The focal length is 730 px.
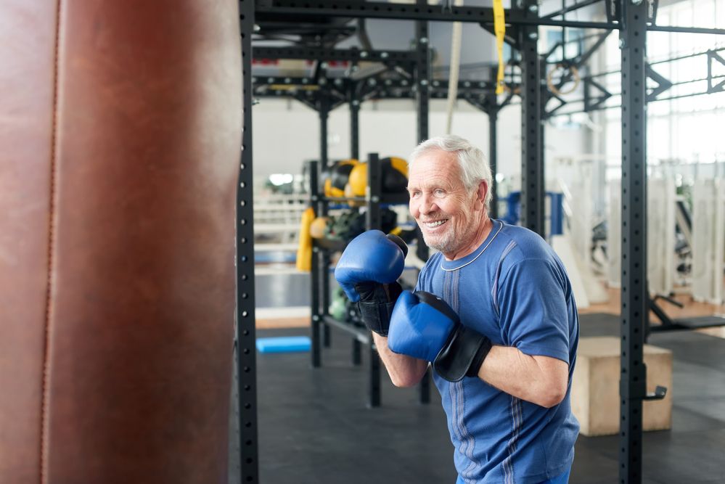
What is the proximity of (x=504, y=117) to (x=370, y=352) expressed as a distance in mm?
16118

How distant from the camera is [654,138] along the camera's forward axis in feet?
59.7

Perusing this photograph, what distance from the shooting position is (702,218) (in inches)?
371

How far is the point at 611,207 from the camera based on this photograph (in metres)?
10.8

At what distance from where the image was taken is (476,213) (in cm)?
177

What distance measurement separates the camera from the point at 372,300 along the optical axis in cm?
189

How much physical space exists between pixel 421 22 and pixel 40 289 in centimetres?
471

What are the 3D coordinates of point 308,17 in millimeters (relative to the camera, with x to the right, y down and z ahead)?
(-365, -1530, 4934)

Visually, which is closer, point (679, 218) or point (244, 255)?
point (244, 255)

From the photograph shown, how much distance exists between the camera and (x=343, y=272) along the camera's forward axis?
1.87 meters

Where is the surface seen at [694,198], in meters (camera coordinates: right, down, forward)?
(4.32, -0.57, 9.45)

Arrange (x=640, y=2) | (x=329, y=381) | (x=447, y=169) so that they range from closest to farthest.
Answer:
(x=447, y=169)
(x=640, y=2)
(x=329, y=381)

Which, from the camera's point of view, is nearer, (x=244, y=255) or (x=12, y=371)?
(x=12, y=371)

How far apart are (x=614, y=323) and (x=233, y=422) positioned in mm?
4903

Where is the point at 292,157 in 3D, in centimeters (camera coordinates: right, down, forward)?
(-183, -221, 1889)

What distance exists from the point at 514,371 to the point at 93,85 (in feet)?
3.61

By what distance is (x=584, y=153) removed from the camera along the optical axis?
21312mm

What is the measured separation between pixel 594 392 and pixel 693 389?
1.60 m

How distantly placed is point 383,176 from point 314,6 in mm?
2031

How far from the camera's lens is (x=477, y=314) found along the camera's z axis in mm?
1724

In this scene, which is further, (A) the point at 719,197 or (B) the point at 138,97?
(A) the point at 719,197

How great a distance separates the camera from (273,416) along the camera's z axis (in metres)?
4.77

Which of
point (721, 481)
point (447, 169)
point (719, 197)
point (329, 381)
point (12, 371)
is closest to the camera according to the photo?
point (12, 371)
